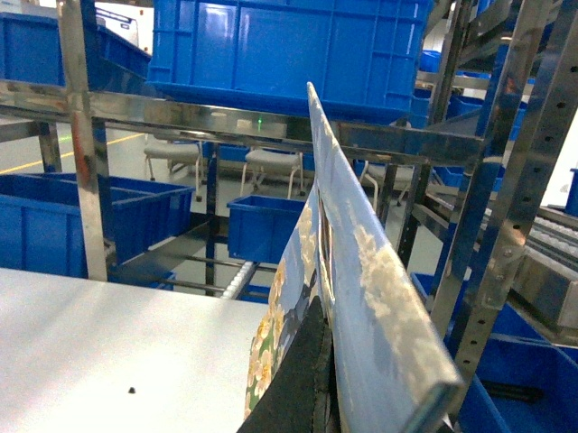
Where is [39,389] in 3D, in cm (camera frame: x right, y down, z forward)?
(-32.8, 20.9, 46.3)

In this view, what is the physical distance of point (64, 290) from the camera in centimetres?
65.5

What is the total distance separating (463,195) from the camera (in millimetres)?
584

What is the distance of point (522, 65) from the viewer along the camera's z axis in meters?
0.50

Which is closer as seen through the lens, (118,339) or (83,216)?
(118,339)

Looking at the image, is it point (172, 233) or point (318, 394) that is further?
point (172, 233)

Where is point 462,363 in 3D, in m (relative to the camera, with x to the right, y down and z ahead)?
(0.329, 0.273, 0.716)

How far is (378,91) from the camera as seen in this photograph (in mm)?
534

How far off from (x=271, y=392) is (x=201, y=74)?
0.56 m

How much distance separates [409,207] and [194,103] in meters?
0.89

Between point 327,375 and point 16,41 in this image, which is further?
point 16,41

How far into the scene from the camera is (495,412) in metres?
0.80

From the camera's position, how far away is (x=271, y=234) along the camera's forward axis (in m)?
1.10

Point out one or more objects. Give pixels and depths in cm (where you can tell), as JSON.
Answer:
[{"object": "flower gift bag", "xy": [361, 262]}, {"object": "steel racking", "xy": [506, 180], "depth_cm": 59.5}]

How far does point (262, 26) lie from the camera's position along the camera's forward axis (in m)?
0.53

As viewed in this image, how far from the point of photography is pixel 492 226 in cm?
63.0

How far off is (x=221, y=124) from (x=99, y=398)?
0.41 meters

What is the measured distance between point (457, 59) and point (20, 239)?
1207mm
